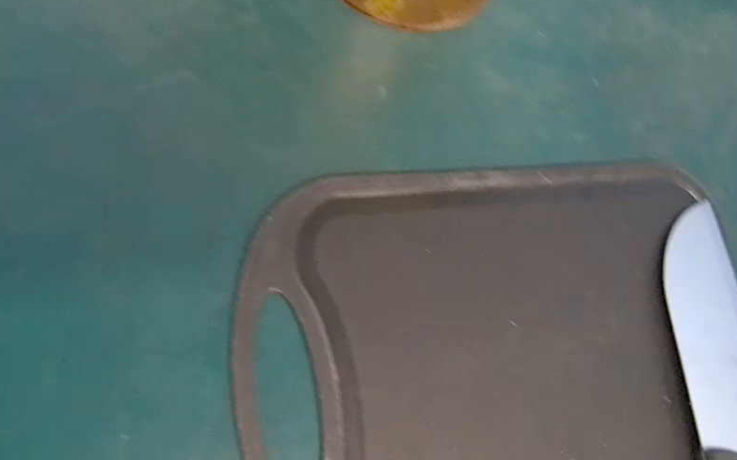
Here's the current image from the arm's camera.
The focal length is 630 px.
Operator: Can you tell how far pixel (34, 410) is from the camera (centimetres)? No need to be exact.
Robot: Close to 26 cm.
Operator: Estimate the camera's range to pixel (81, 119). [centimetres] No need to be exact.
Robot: Around 29 cm.
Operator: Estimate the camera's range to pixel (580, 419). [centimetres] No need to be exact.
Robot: 34 cm from the camera.
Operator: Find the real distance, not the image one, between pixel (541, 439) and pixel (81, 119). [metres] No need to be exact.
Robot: It's about 0.27 m.
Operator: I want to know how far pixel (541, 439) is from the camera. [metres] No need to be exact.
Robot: Roughly 0.33 m.
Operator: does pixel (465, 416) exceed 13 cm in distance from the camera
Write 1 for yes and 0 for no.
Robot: 1
